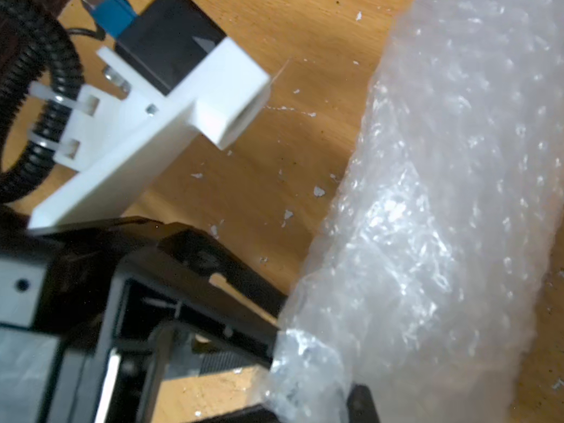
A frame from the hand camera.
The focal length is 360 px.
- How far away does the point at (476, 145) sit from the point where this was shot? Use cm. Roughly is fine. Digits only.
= 11
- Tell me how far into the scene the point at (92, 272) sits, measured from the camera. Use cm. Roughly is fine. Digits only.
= 12
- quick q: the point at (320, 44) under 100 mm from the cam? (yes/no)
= no
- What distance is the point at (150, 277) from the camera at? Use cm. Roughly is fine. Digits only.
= 10
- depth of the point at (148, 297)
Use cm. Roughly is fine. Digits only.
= 11
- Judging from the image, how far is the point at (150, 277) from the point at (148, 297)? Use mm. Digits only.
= 7
